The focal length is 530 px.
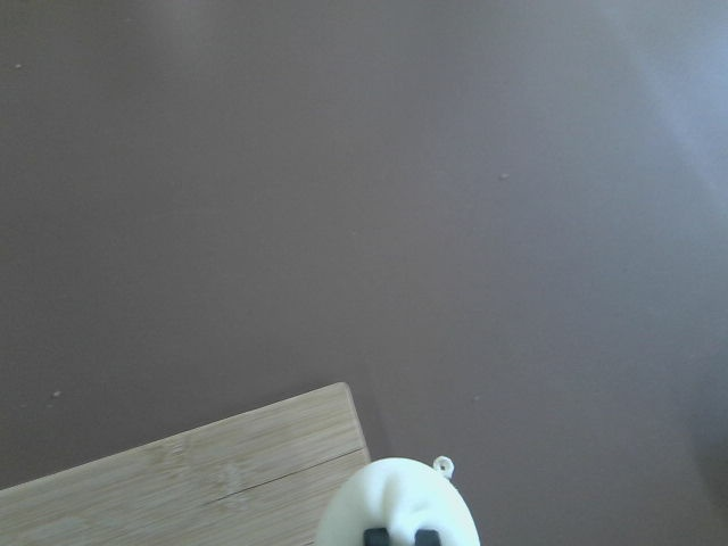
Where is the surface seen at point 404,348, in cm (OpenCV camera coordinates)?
(2.2, 4.0, 29.4)

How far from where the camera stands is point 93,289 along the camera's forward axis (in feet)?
0.932

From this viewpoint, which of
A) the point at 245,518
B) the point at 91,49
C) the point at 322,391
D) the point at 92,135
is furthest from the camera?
the point at 91,49

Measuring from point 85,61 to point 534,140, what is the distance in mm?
299

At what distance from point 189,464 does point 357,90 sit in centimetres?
25.3

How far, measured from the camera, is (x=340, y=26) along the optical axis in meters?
0.379

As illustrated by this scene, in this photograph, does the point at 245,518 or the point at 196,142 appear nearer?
the point at 245,518

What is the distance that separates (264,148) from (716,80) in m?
0.350

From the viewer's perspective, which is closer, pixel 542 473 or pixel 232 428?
pixel 232 428

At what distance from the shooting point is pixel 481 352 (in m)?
0.299

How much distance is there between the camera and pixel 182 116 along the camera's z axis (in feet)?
1.092

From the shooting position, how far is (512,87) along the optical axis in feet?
1.236

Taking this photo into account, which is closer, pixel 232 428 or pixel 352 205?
pixel 232 428

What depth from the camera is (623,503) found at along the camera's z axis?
0.907ft

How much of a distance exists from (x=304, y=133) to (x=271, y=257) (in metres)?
0.089

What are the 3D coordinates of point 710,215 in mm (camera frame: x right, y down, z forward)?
(233, -41, 355)

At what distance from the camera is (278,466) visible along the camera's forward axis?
0.248m

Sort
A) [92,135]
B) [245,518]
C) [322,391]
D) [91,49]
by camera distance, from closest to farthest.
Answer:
[245,518] < [322,391] < [92,135] < [91,49]

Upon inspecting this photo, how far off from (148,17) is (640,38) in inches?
14.50

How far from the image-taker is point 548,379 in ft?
0.975

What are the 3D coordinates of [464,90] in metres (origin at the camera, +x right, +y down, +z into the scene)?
(0.070, -0.130, 0.370)

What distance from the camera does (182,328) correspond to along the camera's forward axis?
11.12 inches

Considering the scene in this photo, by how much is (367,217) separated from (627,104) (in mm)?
219
